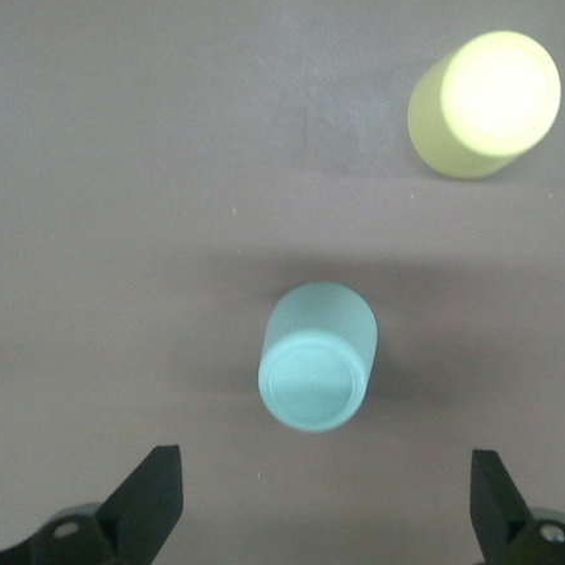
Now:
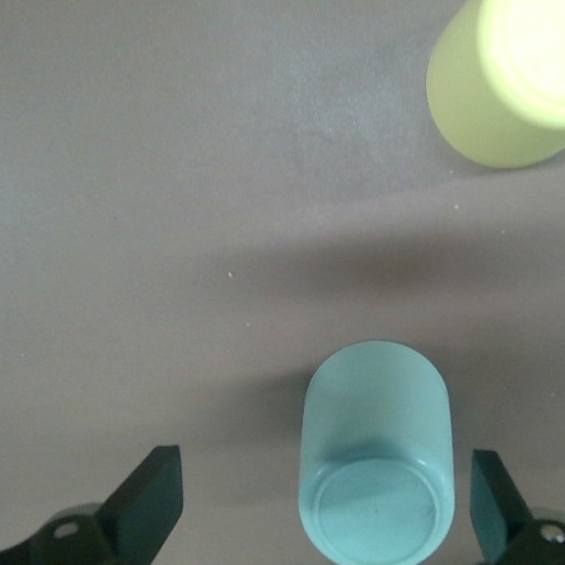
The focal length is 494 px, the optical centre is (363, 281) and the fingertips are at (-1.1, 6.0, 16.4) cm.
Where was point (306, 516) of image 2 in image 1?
[263, 384]
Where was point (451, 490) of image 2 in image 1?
[365, 379]
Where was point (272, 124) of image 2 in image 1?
[291, 105]
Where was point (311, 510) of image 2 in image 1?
[267, 379]
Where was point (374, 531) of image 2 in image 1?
[308, 399]
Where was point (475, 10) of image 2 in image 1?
[444, 69]
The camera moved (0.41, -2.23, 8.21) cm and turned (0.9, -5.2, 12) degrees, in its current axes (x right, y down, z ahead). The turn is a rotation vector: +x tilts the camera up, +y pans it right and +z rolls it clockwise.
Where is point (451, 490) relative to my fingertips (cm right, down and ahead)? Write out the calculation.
In image 1: (365, 379)
Lens distortion: small
Without the rotation = (365, 379) rotated by (-0.9, 5.2, -12) degrees = (431, 380)
Shift in y = 380 - 490 = -110 px
Pixels from centre = 380 - 281 = 99 px
Depth = (focal length * move down - pixels from centre * move ahead) / shift = (494 * (-2.23) - 99 * 8.21) / (-110) = (-1101.62 - 812.79) / (-110) = -1914.41 / (-110) = 17.4 cm
Right of the camera = (x - centre x) * depth / focal length = (451 - 363) * 17.4 / 494 = 3.1 cm
Down from the camera = (y - centre y) * depth / focal length = (490 - 281) * 17.4 / 494 = 7.4 cm
Offset = (right, down, depth) - fingertips = (3.1, 7.4, 17.4) - (-1.1, 6.0, 16.4) = (4.2, 1.4, 1.0) cm
Between the fingers? maybe
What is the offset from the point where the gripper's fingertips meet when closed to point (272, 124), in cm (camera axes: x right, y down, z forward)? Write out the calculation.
In image 1: (291, 105)
Lens distortion: small
Without the rotation = (291, 105) rotated by (-0.9, 5.2, -12) degrees = (303, 130)
Shift in x = 303 - 272 = 31 px
Pixels from centre = 303 - 363 = -60 px
Depth = (focal length * move right - pixels from centre * move ahead) / shift = (494 * 0.41 - (-60) * 8.21) / 31 = (202.54 - (-492.6)) / 31 = 695.14 / 31 = 22.4 cm
Right of the camera = (x - centre x) * depth / focal length = (272 - 363) * 22.4 / 494 = -4.1 cm
Down from the camera = (y - centre y) * depth / focal length = (124 - 281) * 22.4 / 494 = -7.1 cm
Offset = (right, down, depth) - fingertips = (-4.1, -7.1, 22.4) - (-1.1, 6.0, 16.4) = (-3.0, -13.1, 6.0) cm
Between the fingers? no
